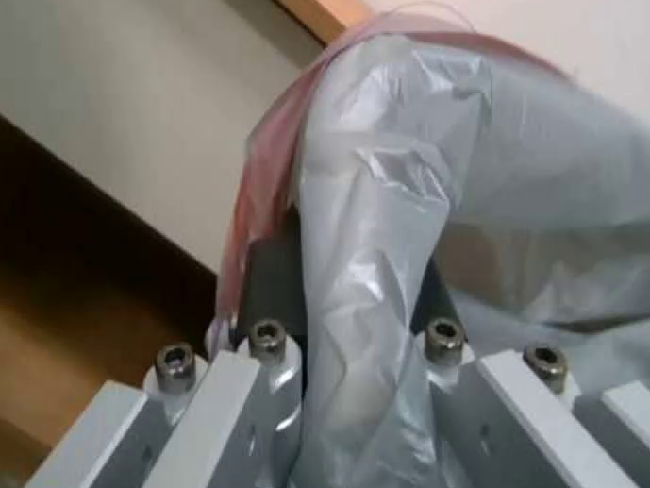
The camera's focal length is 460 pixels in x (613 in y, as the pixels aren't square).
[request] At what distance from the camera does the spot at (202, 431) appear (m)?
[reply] Roughly 0.073 m from the viewpoint.
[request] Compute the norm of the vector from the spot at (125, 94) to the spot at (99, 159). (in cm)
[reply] Roughly 4.0 cm.
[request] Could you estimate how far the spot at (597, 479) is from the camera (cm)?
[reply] Approximately 6.8 cm.
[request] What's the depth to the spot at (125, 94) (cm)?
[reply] About 27.6 cm.
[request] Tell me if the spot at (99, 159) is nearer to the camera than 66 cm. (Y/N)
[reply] Y.
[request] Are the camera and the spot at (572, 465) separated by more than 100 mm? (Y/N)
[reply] N.
